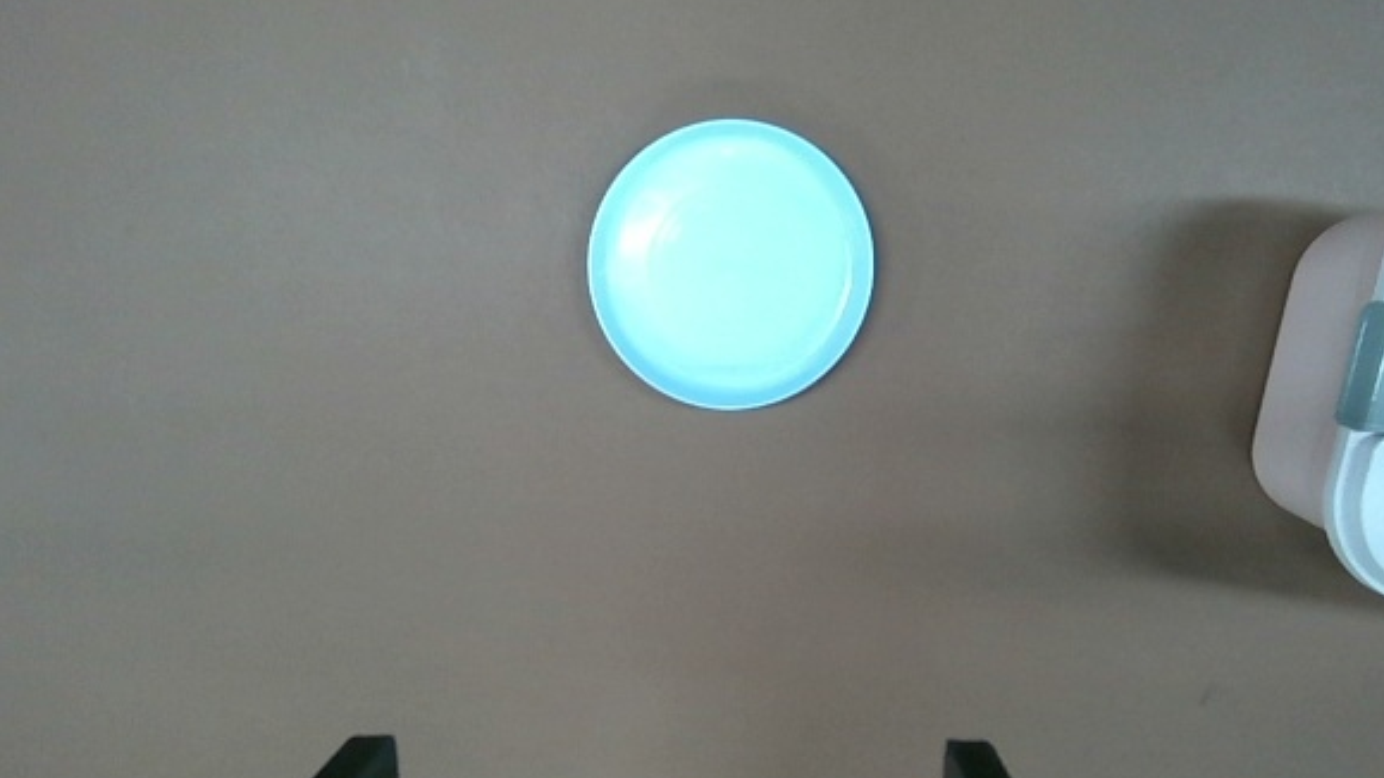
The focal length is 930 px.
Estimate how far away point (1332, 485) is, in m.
0.476
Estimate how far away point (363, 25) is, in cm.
60.2
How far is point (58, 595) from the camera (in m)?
0.677
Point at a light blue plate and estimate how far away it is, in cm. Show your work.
Location: (728, 247)
Edges: (731, 120), (731, 409)
Apparent size = 409 - 120 = 289 px
Actual size ~ 18.5 cm
Distance from the camera = focal length * actual size / apparent size = 930 * 18.5 / 289 = 59.5 cm
